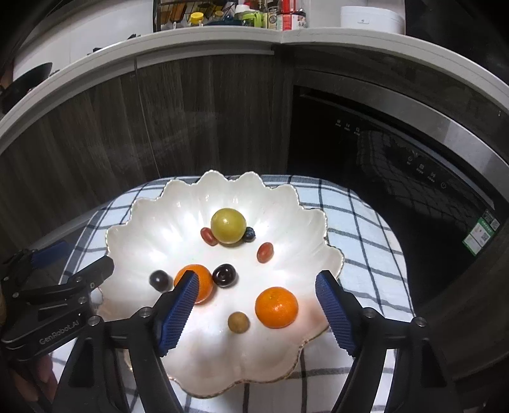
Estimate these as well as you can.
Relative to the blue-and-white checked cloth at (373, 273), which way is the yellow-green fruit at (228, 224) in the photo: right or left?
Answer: left
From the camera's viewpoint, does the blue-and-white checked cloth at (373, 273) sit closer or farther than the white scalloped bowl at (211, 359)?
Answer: farther
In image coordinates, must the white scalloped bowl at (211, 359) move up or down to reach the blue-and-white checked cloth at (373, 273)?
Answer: up
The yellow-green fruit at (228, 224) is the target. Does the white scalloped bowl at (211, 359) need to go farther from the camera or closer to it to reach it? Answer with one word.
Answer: farther
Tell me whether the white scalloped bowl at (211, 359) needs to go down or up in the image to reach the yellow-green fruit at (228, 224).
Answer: up
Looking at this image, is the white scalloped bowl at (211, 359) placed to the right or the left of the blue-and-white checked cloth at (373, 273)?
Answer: left
